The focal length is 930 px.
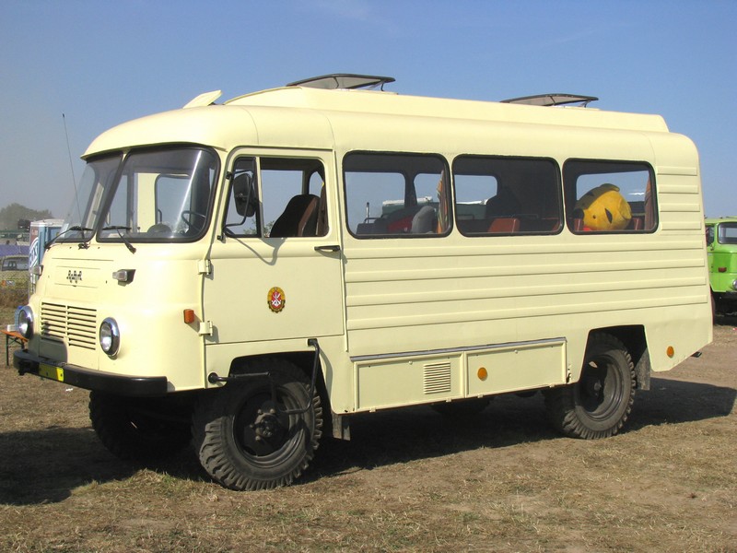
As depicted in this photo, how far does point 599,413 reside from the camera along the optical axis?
928 centimetres

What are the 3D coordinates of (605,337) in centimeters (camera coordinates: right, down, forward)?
(232, 60, 912)

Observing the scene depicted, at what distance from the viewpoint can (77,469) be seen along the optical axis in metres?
7.59

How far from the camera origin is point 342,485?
7242 millimetres

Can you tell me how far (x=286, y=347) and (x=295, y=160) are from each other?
147 cm

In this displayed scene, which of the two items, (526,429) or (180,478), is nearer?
(180,478)

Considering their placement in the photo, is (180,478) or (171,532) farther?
(180,478)

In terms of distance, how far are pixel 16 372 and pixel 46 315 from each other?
5832 millimetres

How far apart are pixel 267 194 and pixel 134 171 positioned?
1042 millimetres

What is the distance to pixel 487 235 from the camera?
27.0ft

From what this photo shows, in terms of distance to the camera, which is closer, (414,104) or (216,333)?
(216,333)

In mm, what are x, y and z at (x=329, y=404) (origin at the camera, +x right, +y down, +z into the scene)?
(-313, 1020, 7473)

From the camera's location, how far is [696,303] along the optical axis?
9.68m

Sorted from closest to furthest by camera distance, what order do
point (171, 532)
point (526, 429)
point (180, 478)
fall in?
point (171, 532) < point (180, 478) < point (526, 429)

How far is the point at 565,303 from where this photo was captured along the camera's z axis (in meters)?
8.67

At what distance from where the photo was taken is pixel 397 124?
785 cm

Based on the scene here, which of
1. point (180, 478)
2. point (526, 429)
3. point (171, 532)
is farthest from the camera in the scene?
point (526, 429)

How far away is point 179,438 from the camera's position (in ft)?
26.8

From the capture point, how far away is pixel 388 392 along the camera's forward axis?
7523mm

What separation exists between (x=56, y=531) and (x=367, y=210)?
3372 millimetres

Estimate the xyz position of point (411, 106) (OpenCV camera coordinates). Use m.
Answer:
(0.38, -1.50, 8.24)

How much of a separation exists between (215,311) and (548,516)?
8.96 ft

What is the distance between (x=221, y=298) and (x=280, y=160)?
4.07 ft
